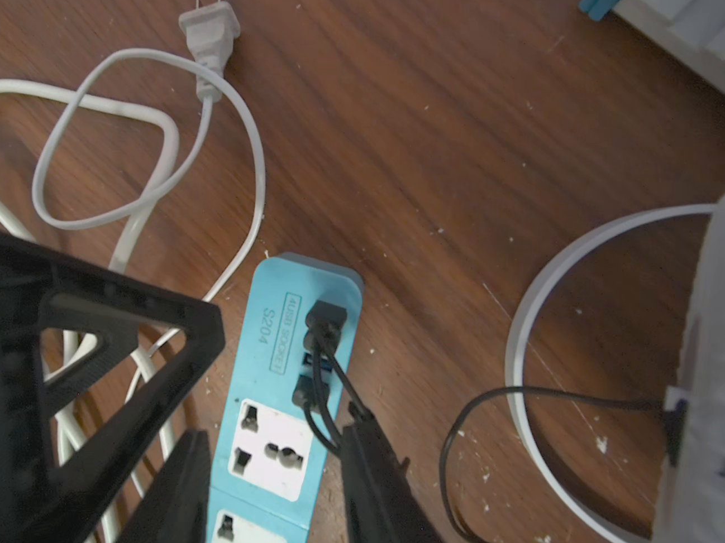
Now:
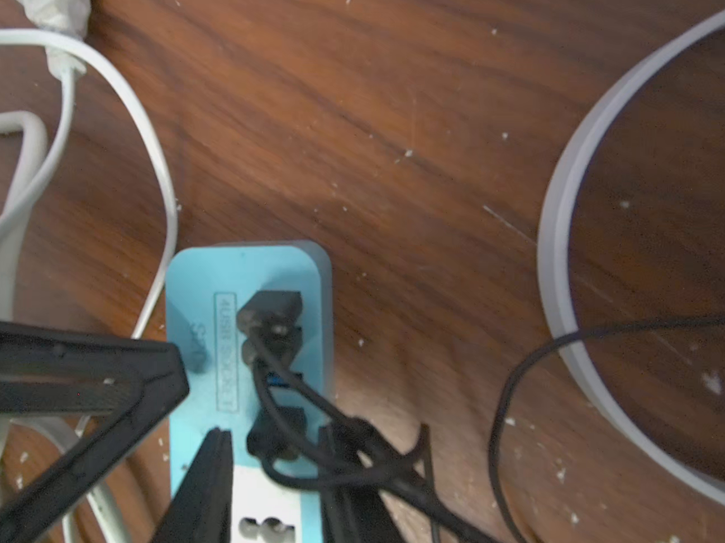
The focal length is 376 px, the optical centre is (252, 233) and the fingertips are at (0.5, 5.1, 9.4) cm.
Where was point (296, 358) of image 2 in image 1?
[336, 352]
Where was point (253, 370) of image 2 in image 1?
[311, 353]
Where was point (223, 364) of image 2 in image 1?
[281, 341]
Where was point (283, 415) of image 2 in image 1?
[321, 387]
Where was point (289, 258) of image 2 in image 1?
[343, 283]
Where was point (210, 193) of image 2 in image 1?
[288, 213]
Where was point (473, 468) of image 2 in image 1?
[427, 457]
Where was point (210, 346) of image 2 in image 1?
[275, 326]
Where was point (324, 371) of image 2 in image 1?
[346, 365]
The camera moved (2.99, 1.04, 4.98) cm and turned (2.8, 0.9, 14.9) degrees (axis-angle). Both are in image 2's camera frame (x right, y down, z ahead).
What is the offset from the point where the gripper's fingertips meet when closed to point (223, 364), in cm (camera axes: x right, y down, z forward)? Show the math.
In image 1: (281, 341)
Lens distortion: small
Without the rotation = (281, 341) rotated by (-2.8, -0.9, -14.9) degrees = (305, 350)
Disparity in x = 305 − 223 = 82 px
Pixels from centre = 305 − 252 = 53 px
Depth = (focal length × move right − pixels from centre × move ahead) / disparity = (376 × 2.99 − 53 × 4.98) / 82 = (1124.24 − 263.94) / 82 = 860.3 / 82 = 10.5 cm
Right of the camera ≈ -0.8 cm
Down from the camera ≈ 3.4 cm
From the fingertips = (right, down, depth) − fingertips = (-0.8, 3.4, 10.5) − (0.5, 5.1, 9.4) = (-1.3, -1.7, 1.1) cm
If I closed now, would that point be between the fingertips? no
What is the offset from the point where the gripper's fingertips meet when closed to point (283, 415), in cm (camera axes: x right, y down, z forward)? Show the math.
In image 1: (321, 387)
Lens distortion: small
Without the rotation = (321, 387) rotated by (-2.8, -0.9, -14.9) degrees = (357, 385)
Disparity in x = 357 − 283 = 74 px
Pixels from centre = 357 − 252 = 105 px
Depth = (focal length × move right − pixels from centre × move ahead) / disparity = (376 × 2.99 − 105 × 4.98) / 74 = (1124.24 − 522.9) / 74 = 601.34 / 74 = 8.1 cm
Right of the camera ≈ 0.7 cm
Down from the camera ≈ 3.7 cm
From the fingertips = (right, down, depth) − fingertips = (0.7, 3.7, 8.1) − (0.5, 5.1, 9.4) = (0.2, -1.4, -1.3) cm
If I closed now, would that point be between the fingertips? no
